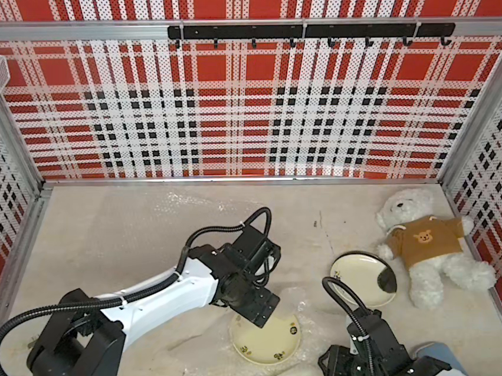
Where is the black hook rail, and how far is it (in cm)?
(254, 32), 89.3 cm
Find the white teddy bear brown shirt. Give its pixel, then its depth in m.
(432, 247), 0.998 m
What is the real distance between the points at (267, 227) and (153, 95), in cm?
49.2
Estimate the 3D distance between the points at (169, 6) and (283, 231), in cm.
58.2
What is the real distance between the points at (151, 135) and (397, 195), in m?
0.663
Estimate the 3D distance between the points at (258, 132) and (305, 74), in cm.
20.6
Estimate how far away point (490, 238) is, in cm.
108.3
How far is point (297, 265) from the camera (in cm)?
105.0
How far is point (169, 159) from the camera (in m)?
1.249
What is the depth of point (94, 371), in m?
0.467
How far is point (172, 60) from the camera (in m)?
0.994
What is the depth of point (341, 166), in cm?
126.9
